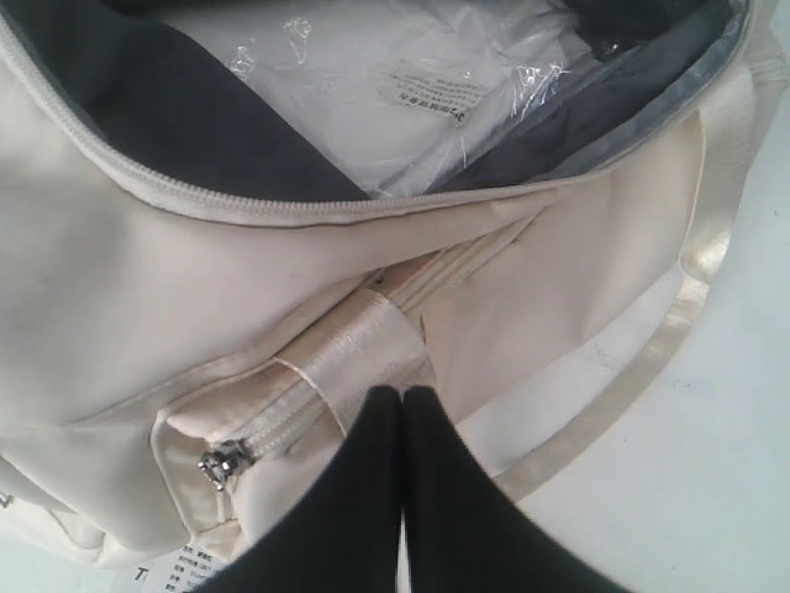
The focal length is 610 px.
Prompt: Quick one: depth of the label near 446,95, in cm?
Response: 37.2 cm.

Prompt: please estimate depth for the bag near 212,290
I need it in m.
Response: 0.166 m.

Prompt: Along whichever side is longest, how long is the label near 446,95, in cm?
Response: 5.9 cm.

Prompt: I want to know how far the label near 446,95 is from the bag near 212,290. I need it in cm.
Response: 24.8 cm.

